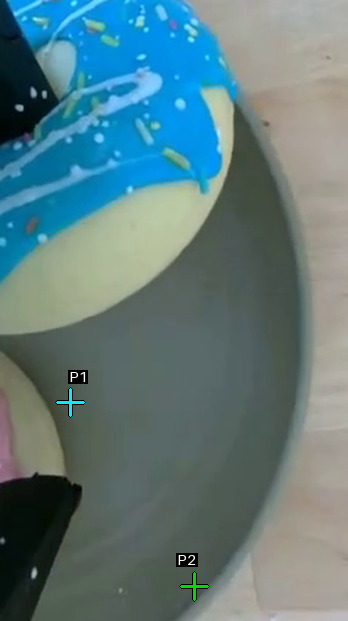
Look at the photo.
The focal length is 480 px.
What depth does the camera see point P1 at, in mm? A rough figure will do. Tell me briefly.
I'd estimate 138 mm.
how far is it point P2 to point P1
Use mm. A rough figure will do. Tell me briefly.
About 62 mm apart.
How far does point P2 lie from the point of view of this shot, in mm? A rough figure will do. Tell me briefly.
Around 140 mm.
